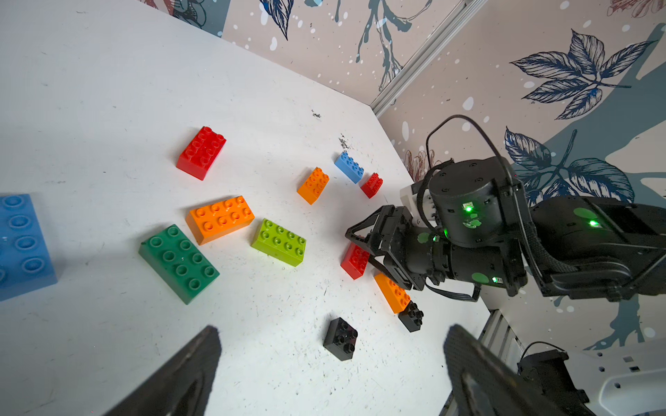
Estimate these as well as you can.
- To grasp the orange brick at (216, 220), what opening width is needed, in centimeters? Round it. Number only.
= 3
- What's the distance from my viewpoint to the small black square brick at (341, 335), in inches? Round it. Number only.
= 11
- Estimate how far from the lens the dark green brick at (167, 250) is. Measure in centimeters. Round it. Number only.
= 21
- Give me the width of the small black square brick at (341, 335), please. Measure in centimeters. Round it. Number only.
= 4
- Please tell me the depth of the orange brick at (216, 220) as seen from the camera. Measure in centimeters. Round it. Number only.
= 25
